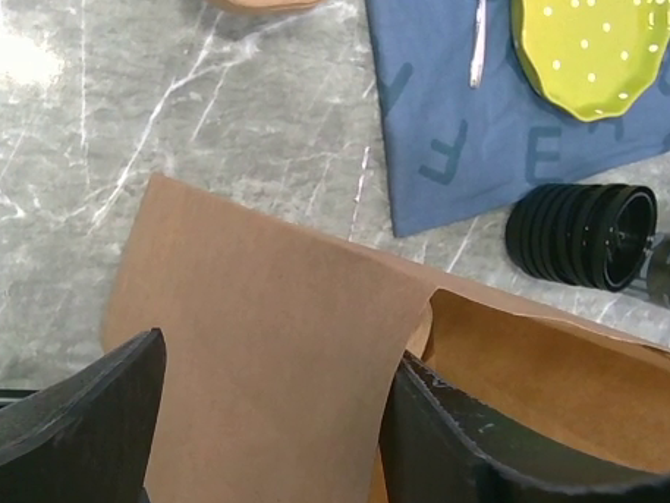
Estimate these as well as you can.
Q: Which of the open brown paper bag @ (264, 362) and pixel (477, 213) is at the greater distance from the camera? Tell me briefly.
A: It would be pixel (477, 213).
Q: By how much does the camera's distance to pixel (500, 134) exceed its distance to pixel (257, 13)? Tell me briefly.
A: 17.0 cm farther.
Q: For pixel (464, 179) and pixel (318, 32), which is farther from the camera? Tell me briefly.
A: The farther one is pixel (464, 179).
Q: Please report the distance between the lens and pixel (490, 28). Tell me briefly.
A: About 50.0 cm.
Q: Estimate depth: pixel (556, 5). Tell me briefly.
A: Depth: 52.6 cm.
